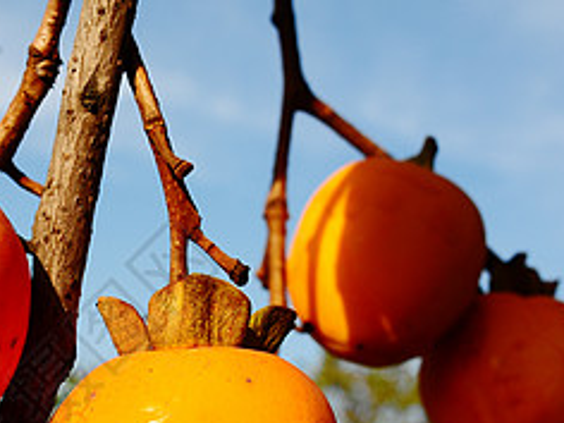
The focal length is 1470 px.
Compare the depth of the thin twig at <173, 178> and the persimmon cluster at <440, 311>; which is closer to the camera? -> the thin twig
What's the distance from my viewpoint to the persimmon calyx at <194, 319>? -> ~310 mm
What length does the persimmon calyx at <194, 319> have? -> ~41 mm
